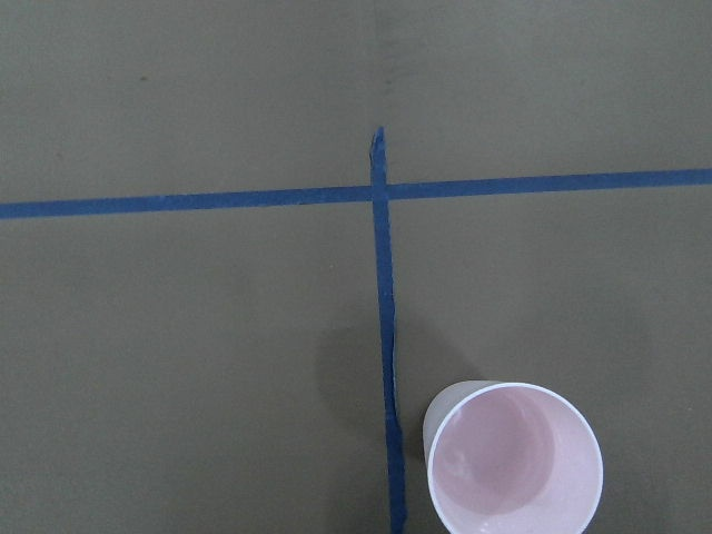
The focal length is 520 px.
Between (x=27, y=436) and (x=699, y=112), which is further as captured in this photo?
(x=699, y=112)

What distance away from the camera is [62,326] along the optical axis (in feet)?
1.018

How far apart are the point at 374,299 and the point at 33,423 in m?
0.215

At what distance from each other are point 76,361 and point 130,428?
0.171ft

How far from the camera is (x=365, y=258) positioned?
31.7 cm

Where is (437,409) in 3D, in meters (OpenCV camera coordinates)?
(0.044, 0.076, 0.282)

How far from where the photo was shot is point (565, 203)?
0.322 meters

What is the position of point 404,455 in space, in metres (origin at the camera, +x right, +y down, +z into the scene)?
(0.028, 0.111, 0.308)

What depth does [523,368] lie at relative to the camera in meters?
0.314

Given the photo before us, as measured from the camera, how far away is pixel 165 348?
1.018 feet

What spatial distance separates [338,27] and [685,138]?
23.1 centimetres

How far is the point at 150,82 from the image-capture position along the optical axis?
1.057 feet

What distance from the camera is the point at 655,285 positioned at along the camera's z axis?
319 millimetres

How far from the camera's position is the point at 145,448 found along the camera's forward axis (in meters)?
0.306

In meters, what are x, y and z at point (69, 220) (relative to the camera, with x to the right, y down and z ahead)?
(-0.175, -0.030, 0.315)

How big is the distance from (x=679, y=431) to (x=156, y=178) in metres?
0.353

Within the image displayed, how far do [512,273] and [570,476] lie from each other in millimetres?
118

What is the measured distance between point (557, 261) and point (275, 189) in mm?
180

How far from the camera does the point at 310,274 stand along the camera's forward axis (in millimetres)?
315
